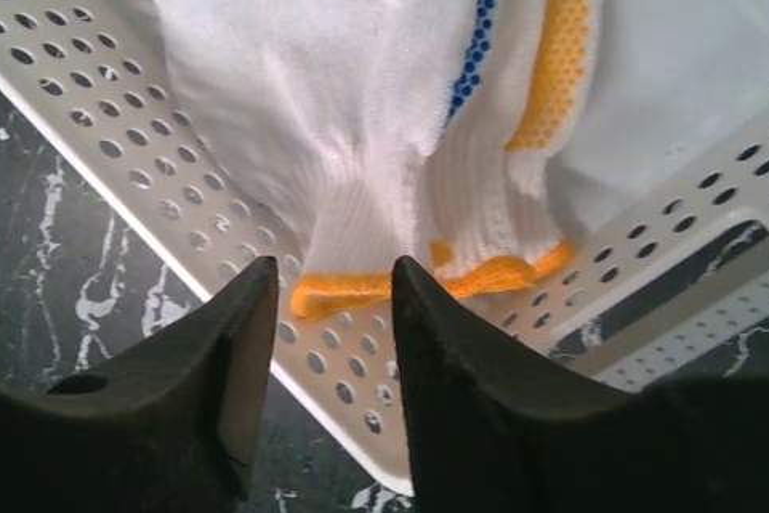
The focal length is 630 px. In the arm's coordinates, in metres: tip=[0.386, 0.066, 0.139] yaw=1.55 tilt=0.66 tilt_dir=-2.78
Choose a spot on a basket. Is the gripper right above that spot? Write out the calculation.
Basket: pixel (720, 122)
Going straight down, the gripper lands at: (390, 198)
Gap right in the image ≈ 0.111 m
Gap up in the image ≈ 0.022 m
Image right, in the arm's axes = (cos(yaw), sin(yaw)) = (cos(1.55), sin(1.55)) = (0.021, 1.000)
Image up, in the arm's axes = (-sin(yaw), cos(yaw)) = (-1.000, 0.021)
Move = gap right × image right + gap up × image up = 0.111 × (0.021, 1.000) + 0.022 × (-1.000, 0.021) = (-0.020, 0.111) m
New position = tip + move = (0.386, 0.066) + (-0.020, 0.111) = (0.366, 0.177) m
Distance to move = √((-0.020)² + 0.111²) = 0.113 m
Lined up (within 0.02 m)? 0.113 ≥ 0.02, so no
